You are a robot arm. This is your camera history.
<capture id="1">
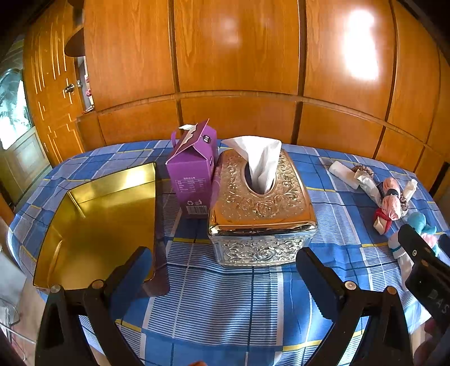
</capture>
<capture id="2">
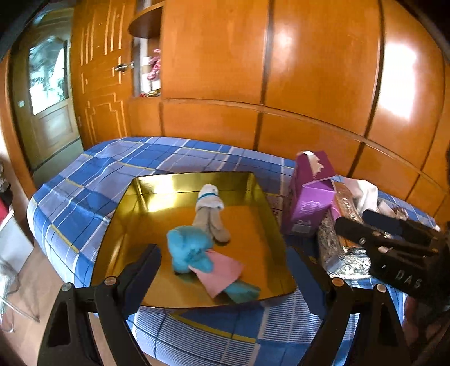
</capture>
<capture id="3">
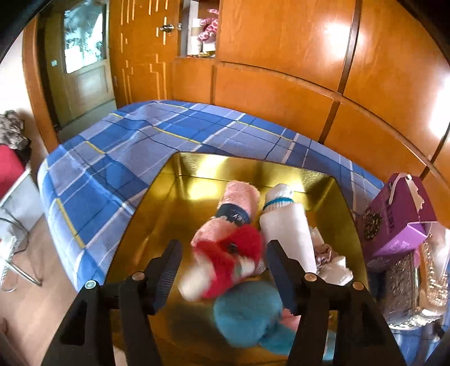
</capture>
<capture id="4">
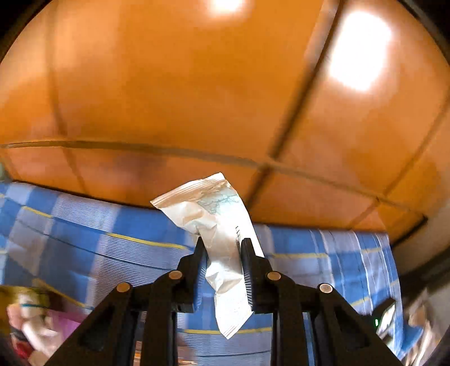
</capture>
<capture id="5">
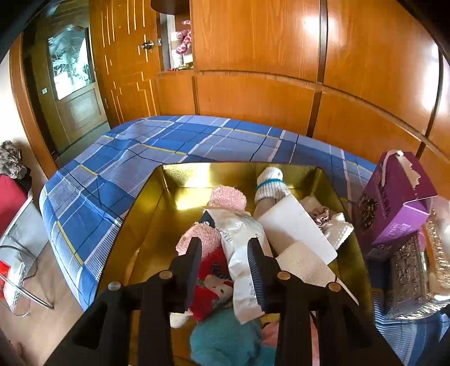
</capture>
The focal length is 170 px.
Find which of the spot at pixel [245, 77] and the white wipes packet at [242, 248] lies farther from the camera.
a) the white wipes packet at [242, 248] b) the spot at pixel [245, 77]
b
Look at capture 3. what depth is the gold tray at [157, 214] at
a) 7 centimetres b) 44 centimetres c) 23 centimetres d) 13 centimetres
c
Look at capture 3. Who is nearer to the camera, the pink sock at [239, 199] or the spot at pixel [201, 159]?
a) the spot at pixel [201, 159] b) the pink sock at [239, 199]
b
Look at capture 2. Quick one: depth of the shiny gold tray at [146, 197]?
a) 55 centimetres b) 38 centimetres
b
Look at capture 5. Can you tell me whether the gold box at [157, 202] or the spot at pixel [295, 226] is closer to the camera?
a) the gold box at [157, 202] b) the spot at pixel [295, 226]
b
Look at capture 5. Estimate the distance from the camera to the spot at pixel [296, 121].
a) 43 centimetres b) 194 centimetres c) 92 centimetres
a
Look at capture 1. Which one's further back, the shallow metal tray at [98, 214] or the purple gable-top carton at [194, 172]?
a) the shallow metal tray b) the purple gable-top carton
a
